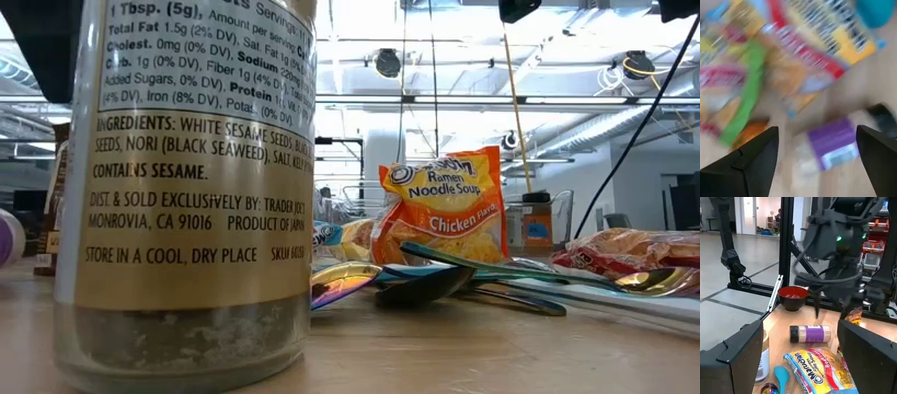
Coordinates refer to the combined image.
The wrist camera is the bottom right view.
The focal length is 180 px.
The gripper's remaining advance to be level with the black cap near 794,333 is 31 cm.
